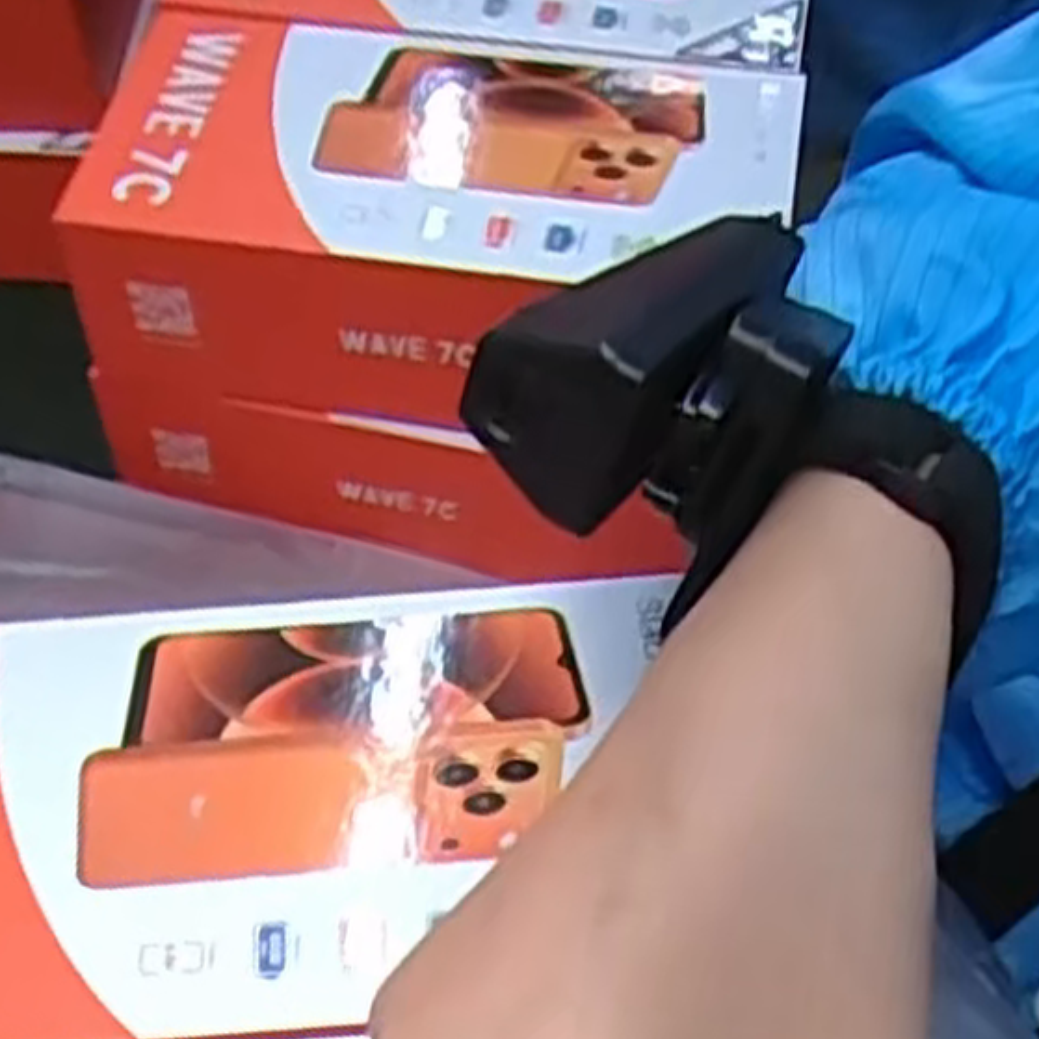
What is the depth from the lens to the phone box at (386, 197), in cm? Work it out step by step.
Opposite edges: (94, 135), (792, 207)
Actual size parallel to the image plane ~ 19.2 cm
Size in pixels = sqrt((792 - 94)**2 + (207 - 135)**2) = 702 px
Focal length ~ 1460 px
Depth = focal length * actual size / size in pixels = 1460 * 19.2 / 702 = 39.9 cm
